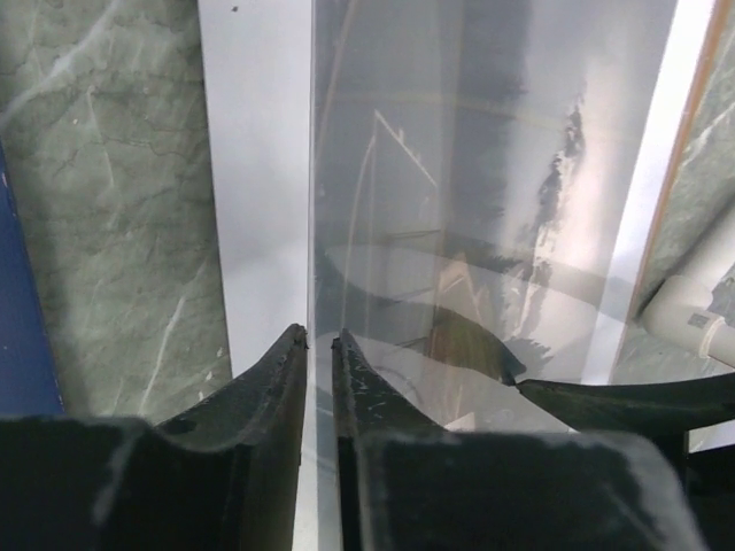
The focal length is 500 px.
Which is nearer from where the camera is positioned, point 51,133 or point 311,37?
point 51,133

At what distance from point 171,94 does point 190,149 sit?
0.68 inches

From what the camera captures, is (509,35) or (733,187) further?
(733,187)

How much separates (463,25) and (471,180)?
0.063m

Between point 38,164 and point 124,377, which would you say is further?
point 124,377

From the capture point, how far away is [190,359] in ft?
0.598

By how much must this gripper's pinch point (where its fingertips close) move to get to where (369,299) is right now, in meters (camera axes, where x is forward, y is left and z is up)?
(0.063, -0.015, 0.008)

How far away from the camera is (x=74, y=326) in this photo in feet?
0.503

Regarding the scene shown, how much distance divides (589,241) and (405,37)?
0.568 ft

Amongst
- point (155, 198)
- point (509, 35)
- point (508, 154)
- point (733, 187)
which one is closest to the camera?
point (155, 198)

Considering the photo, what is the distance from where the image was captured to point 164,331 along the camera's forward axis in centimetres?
17.2

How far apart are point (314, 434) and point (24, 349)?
0.397 ft

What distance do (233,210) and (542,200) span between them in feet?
0.525

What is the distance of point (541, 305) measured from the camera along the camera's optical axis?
291 mm

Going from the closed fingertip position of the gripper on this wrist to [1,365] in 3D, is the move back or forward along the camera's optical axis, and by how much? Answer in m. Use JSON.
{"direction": "back", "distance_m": 0.021}

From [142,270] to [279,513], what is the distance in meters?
0.110

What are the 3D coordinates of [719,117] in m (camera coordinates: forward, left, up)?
(0.355, -0.244, 0.110)

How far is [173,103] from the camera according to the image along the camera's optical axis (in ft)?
0.484

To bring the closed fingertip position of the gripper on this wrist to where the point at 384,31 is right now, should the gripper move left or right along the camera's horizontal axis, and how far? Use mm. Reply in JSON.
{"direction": "right", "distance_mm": 20}

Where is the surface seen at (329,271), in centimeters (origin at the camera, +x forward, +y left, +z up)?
(19.4, 1.5, 0.2)

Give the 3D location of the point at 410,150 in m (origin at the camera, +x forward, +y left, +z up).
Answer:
(0.197, -0.017, 0.049)

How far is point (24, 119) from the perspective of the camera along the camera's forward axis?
0.417ft

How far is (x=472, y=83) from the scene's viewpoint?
0.202m

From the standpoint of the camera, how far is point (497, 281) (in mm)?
260

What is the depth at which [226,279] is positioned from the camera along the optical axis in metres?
0.179

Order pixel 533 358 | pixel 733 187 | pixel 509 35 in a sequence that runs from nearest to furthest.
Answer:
1. pixel 509 35
2. pixel 533 358
3. pixel 733 187

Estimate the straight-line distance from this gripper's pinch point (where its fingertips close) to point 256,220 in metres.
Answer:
0.052
